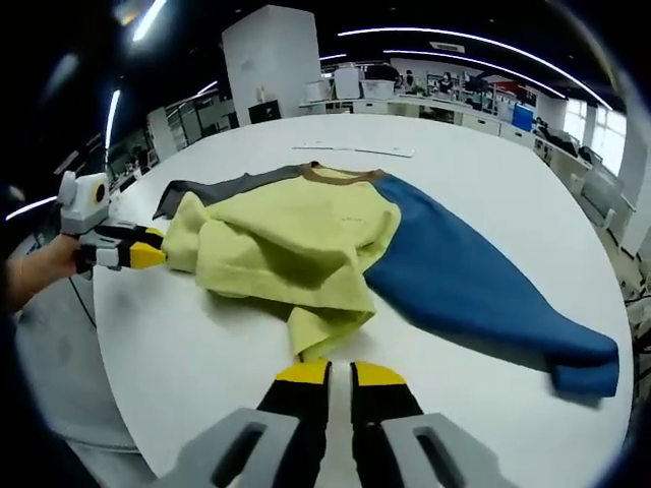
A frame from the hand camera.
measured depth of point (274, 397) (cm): 7.0
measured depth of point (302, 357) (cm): 13.0
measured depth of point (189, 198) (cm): 20.9
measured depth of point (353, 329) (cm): 12.9
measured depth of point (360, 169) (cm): 33.3
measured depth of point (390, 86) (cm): 163.3
